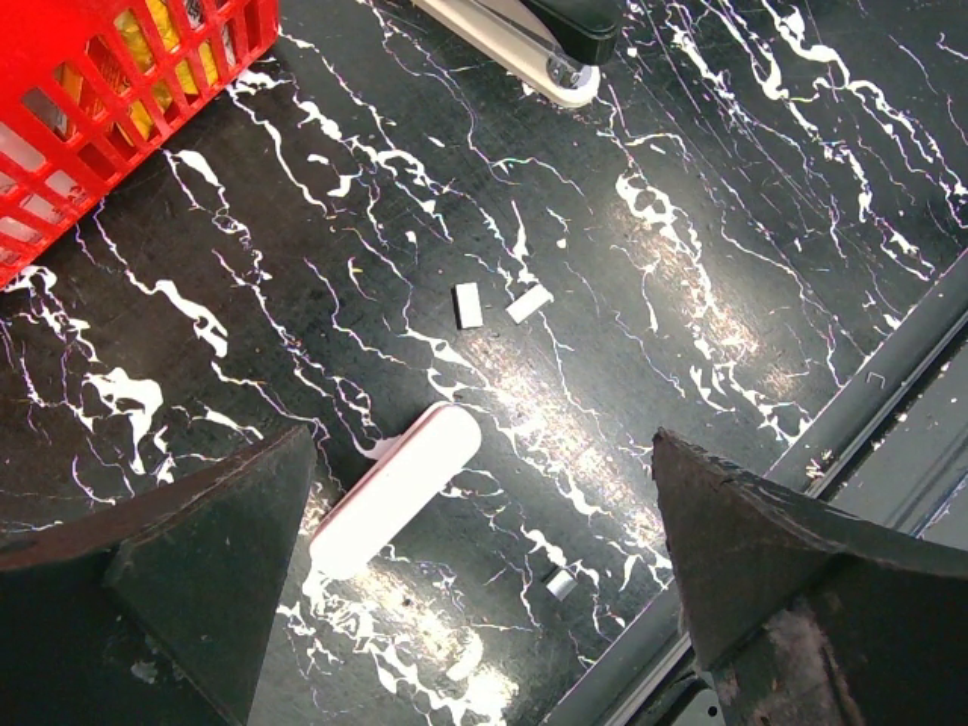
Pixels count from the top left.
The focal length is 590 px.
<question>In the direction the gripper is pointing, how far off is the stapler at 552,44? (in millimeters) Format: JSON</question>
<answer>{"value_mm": 267}</answer>
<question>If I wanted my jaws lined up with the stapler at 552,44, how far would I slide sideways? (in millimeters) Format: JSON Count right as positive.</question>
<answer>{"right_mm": 37}</answer>
